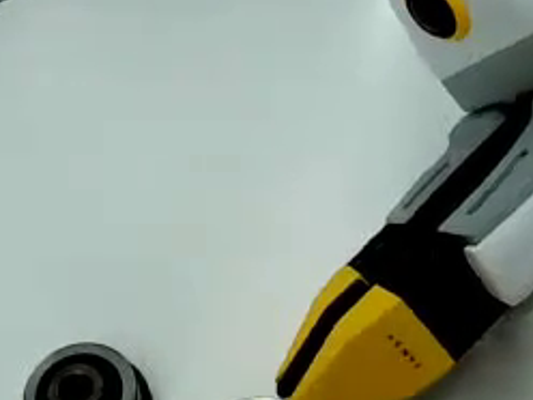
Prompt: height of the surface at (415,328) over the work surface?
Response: 2.2 inches.

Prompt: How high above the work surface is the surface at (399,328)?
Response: 2.2 inches.

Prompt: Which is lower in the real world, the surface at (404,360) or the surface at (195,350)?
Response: The surface at (195,350).

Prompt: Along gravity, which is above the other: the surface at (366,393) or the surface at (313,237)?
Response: The surface at (366,393).

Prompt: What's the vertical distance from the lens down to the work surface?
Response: 5.9 inches.

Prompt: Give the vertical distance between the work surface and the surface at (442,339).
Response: 2.1 inches.

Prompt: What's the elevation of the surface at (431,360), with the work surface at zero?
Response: 1.9 inches.

